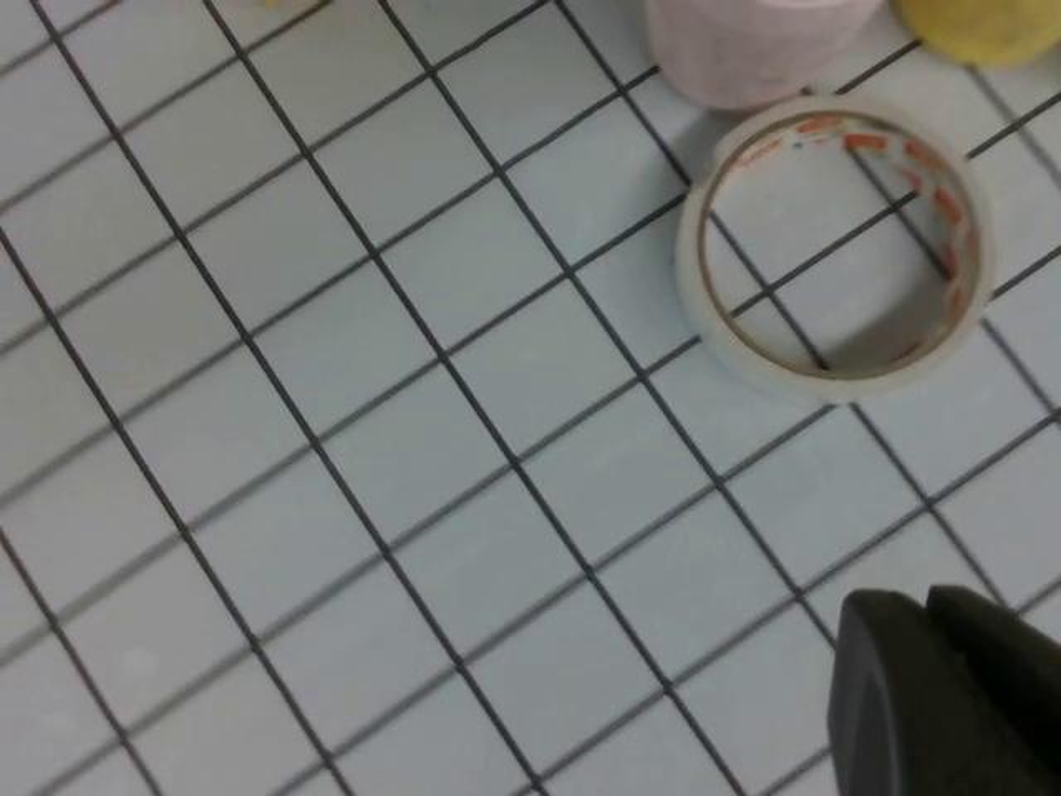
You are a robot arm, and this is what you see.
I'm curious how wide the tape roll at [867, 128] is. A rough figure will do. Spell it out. nine centimetres
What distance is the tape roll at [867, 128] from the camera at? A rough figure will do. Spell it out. thirty-three centimetres
